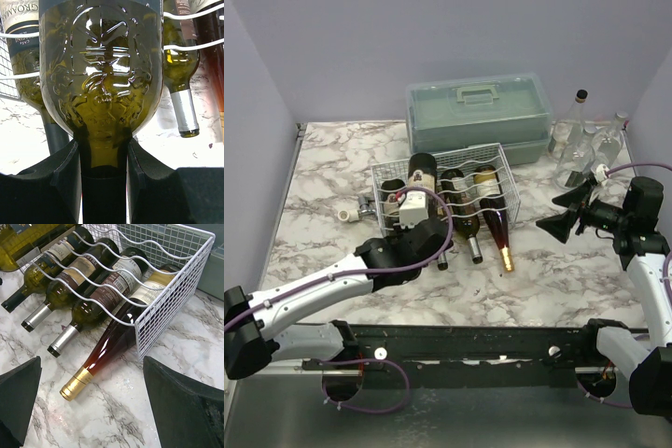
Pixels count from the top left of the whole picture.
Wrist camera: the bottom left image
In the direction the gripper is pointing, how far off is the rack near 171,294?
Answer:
0.15 m
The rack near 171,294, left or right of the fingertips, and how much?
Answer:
0.12 m to the right
